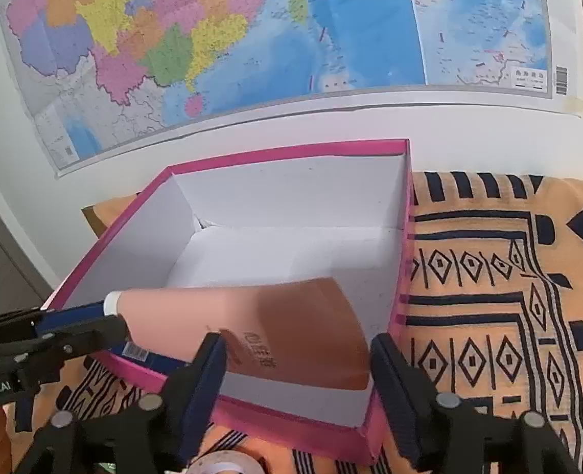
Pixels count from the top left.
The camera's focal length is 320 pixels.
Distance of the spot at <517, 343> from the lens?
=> 19.2 cm
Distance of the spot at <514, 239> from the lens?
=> 25.9 cm
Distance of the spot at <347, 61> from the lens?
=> 27.0 cm
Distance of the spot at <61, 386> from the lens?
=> 27.4 cm
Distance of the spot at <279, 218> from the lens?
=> 37.2 cm
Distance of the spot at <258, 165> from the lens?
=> 32.9 cm
